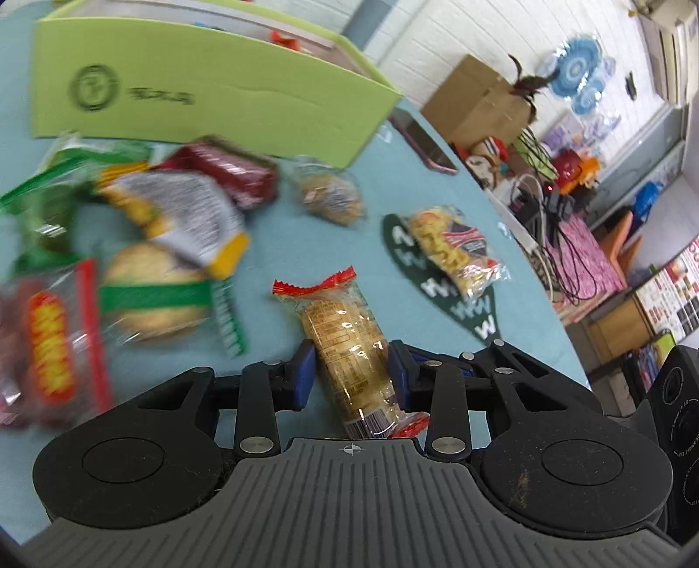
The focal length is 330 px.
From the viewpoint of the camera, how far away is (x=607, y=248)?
2.118 meters

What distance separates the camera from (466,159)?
794 mm

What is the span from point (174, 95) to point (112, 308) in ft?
0.481

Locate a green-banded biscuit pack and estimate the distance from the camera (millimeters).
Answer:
[153, 297], 119 millimeters

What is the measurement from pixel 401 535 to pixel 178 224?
0.139 m

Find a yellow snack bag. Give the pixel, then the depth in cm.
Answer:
(454, 249), 26.7 cm

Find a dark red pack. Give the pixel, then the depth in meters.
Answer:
(231,171), 0.167 meters

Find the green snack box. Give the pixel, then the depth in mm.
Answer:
(209, 101), 182 mm

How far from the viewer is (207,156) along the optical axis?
0.533 feet

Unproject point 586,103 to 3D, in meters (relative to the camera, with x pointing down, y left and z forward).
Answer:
(-0.752, -1.009, 1.012)

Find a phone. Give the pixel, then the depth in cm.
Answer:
(423, 144), 44.1 cm

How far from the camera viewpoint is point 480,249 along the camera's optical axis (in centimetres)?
29.3

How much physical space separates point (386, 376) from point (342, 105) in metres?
0.196

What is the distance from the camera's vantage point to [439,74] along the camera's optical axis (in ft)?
2.541

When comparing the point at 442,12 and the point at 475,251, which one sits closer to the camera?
the point at 475,251

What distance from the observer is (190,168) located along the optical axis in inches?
6.28

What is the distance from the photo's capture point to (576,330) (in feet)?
6.851

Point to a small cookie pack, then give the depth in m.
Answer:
(327, 197), 0.220 m

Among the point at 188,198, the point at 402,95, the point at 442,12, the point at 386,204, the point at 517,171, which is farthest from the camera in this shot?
the point at 517,171

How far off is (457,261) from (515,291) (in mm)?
145

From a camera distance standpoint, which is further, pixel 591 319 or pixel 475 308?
pixel 591 319

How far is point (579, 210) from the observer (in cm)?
160.7

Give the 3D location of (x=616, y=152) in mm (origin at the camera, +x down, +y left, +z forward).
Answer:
(-764, -1624, 1436)
